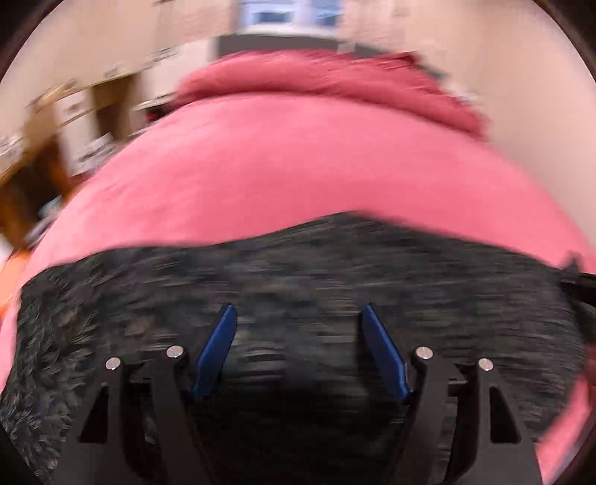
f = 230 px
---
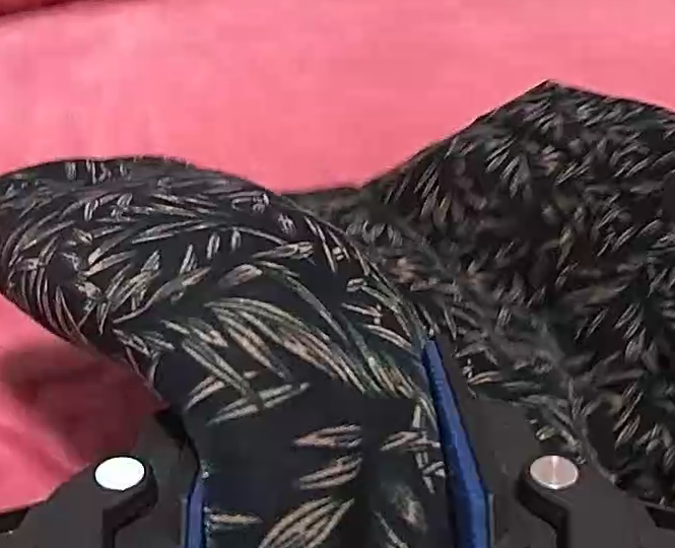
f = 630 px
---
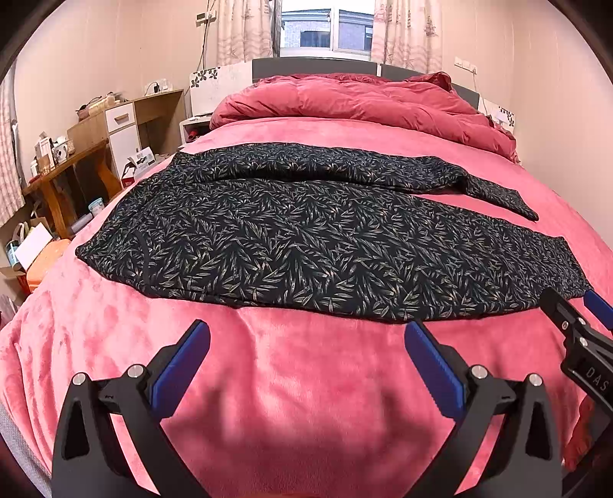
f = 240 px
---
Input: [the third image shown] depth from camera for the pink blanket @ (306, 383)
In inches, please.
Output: About 5.7 inches.
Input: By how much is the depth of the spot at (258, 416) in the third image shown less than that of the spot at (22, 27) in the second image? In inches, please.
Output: 29.9 inches.
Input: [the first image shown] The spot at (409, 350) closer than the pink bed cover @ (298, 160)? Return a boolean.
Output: True
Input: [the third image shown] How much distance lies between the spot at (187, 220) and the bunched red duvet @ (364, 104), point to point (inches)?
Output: About 39.0 inches.
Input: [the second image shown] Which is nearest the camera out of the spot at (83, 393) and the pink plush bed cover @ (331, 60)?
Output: The spot at (83, 393).
